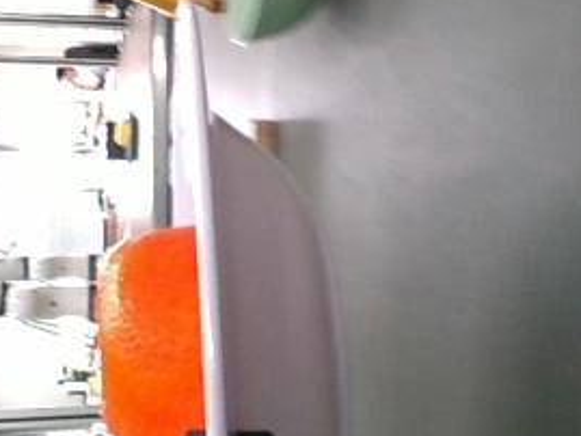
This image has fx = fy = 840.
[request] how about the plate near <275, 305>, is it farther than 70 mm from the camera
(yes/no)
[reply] yes
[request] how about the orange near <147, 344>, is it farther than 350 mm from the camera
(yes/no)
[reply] no
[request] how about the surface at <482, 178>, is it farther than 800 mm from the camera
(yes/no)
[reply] no
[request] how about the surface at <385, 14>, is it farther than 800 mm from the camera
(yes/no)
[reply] no
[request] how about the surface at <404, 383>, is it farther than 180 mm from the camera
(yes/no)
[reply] yes
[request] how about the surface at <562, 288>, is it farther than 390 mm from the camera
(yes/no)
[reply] no
